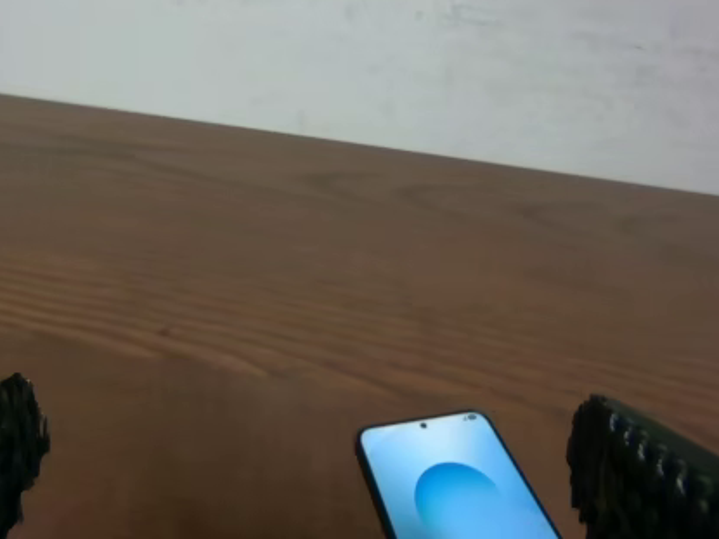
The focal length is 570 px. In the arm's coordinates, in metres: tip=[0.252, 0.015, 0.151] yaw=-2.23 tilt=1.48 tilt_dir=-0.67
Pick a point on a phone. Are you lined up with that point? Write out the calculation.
Phone: pixel (442, 472)
Going straight down, the gripper lands: below the image
Gap right in the image ≈ 0.083 m
Gap up in the image ≈ 0.104 m
Image right, in the arm's axes = (cos(yaw), sin(yaw)) = (cos(-2.23), sin(-2.23)) = (-0.612, -0.790)
Image up, in the arm's axes = (-sin(yaw), cos(yaw)) = (0.790, -0.612)
Move = gap right × image right + gap up × image up = 0.083 × (-0.612, -0.790) + 0.104 × (0.790, -0.612) = (0.031, -0.129) m
New position = tip + move = (0.252, 0.015) + (0.031, -0.129) = (0.283, -0.114) m
Length of the move = √(0.031² + (-0.129)²) = 0.133 m
Lined up (within 0.02 m)? 0.133 ≥ 0.02, so no
